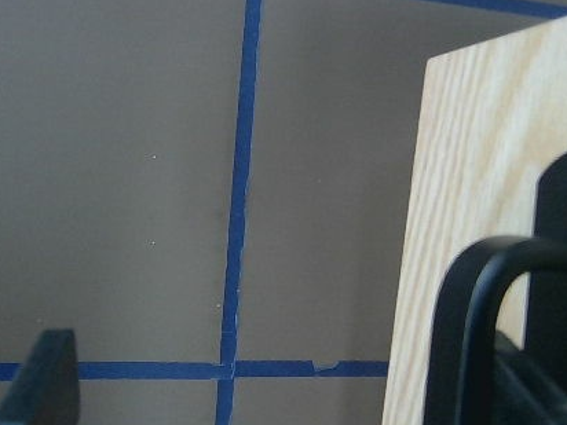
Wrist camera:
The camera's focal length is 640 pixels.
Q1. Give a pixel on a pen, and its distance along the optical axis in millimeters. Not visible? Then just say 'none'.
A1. none

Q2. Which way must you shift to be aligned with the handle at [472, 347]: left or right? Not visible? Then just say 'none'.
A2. Right

